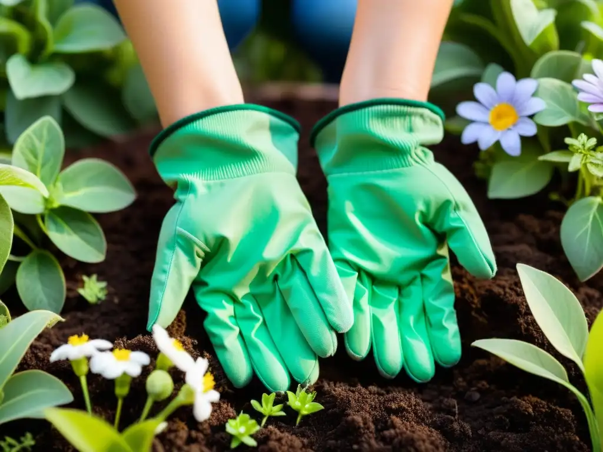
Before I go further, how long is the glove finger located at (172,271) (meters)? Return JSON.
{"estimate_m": 0.095}

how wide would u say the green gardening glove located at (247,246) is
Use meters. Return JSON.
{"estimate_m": 0.135}

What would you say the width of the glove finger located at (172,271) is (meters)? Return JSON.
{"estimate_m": 0.033}

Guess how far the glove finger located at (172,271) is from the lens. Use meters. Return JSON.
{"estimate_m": 0.643}

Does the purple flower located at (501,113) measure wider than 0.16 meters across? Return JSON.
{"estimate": false}

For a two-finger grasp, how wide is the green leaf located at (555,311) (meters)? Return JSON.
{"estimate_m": 0.033}

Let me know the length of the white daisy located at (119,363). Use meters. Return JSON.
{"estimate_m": 0.040}

